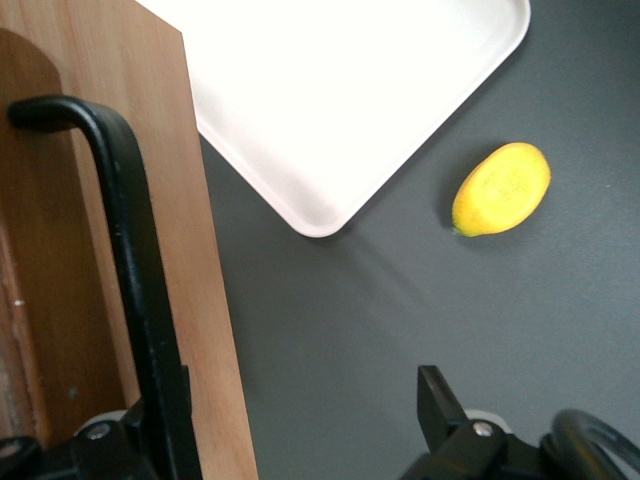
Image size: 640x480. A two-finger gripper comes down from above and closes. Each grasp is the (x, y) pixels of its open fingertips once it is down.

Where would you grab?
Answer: [[461, 160], [526, 225]]

